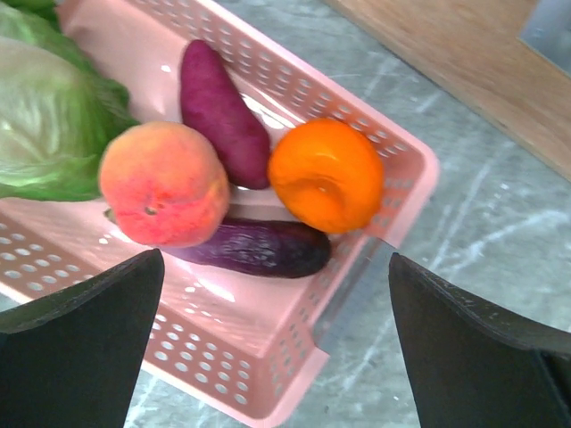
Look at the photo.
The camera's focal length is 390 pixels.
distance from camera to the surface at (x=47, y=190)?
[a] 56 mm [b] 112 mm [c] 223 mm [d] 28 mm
c
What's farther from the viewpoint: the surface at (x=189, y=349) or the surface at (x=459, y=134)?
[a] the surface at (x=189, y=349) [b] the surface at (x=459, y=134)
b
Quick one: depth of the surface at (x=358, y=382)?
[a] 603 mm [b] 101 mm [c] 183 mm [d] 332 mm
d
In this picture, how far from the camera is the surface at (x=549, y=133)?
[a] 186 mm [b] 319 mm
b
